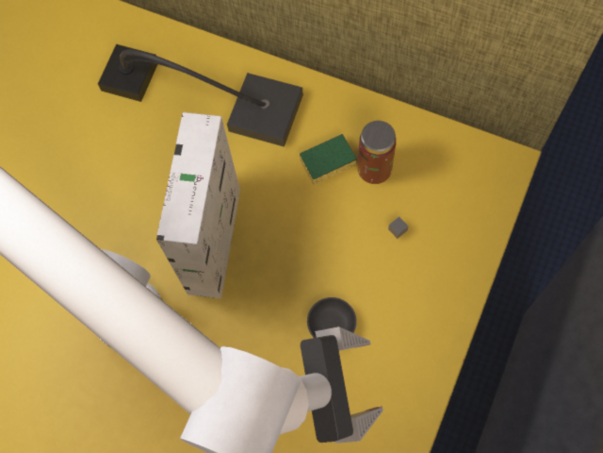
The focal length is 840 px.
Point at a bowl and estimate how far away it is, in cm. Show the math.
Location: (331, 315)
Endpoints: (307, 319), (354, 313)
Apparent size = sqrt((354 - 307)**2 + (319 - 313)**2) = 47 px
Physical size ~ 7.9 cm
Depth = focal length * physical size / apparent size = 840 * 7.9 / 47 = 141.2 cm
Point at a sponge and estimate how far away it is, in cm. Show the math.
Location: (328, 159)
Endpoints: (305, 169), (351, 148)
Apparent size = sqrt((351 - 305)**2 + (169 - 148)**2) = 51 px
Physical size ~ 9.0 cm
Depth = focal length * physical size / apparent size = 840 * 9.0 / 51 = 148.2 cm
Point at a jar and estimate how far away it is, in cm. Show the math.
Location: (376, 152)
Endpoints: (359, 151), (394, 153)
Apparent size = sqrt((394 - 359)**2 + (153 - 151)**2) = 35 px
Physical size ~ 5.8 cm
Depth = focal length * physical size / apparent size = 840 * 5.8 / 35 = 139.2 cm
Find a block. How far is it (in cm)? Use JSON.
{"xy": [398, 227], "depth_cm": 144.0}
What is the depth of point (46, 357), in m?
1.404
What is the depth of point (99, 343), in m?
1.409
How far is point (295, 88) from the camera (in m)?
1.536
